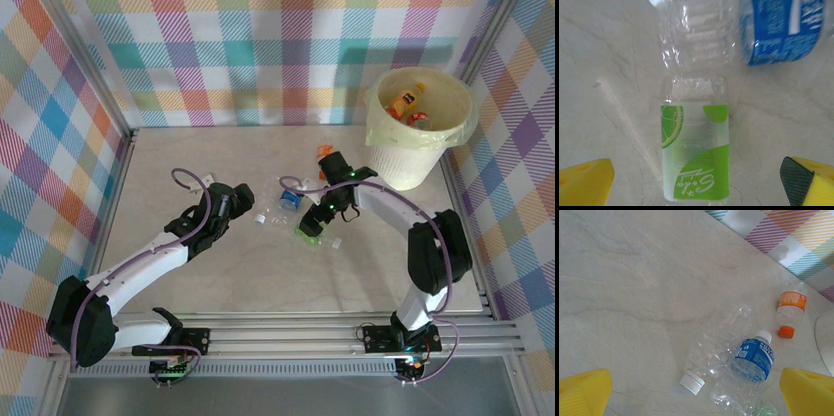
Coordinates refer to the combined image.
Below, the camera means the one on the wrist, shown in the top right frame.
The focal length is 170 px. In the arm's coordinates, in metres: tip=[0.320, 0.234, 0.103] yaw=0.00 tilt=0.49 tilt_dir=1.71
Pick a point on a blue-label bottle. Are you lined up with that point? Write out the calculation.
Blue-label bottle: pixel (782, 30)
Where the gripper would land: (699, 152)
Error right in the picture ≈ 0.058 m
Error up in the picture ≈ 0.085 m
Picture right, in the arm's axes = (cos(yaw), sin(yaw)) = (cos(0.00), sin(0.00)) = (1.000, 0.000)
Picture up, in the arm's axes = (-sin(yaw), cos(yaw)) = (0.000, 1.000)
Move = error right × picture right + error up × picture up = 0.058 × (1.000, 0.000) + 0.085 × (0.000, 1.000) = (0.058, 0.085) m
New position = tip + move = (0.320, 0.234) + (0.058, 0.085) = (0.378, 0.319) m
Distance to move = √(0.058² + 0.085²) = 0.103 m
Lined up (within 0.02 m)? 0.103 ≥ 0.02, so no
